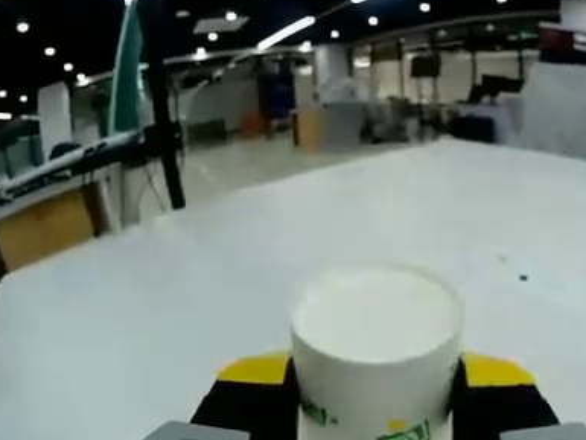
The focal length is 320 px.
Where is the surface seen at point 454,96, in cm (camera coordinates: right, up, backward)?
(257.9, 207.5, -455.9)

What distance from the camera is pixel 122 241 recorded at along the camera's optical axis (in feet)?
1.524

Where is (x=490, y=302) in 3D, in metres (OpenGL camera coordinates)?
(0.146, -0.064, -0.204)

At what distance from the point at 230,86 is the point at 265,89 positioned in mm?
689

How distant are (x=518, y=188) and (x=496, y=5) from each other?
5.369 metres

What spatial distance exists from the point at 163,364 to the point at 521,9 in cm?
573.8

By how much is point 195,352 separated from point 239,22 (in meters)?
5.700

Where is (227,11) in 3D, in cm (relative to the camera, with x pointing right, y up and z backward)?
(-125.2, 327.3, -434.8)

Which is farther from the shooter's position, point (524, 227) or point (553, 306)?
point (524, 227)

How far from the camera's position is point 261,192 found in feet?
1.950

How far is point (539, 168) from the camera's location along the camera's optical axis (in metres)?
0.509

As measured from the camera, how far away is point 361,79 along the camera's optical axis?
500.1cm

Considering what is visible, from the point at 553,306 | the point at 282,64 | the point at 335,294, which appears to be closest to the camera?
the point at 335,294

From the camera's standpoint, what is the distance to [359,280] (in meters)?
0.101

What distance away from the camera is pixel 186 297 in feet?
0.949

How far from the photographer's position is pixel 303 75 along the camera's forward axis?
512.2 cm

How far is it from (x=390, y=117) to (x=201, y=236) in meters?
5.092

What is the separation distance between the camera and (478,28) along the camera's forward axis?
392.6 cm

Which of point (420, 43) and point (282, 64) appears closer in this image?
point (420, 43)

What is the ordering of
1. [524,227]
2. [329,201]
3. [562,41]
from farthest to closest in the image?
[562,41] > [329,201] > [524,227]

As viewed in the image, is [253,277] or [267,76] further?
[267,76]

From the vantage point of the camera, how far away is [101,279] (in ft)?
1.144

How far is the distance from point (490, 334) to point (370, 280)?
13.9 cm
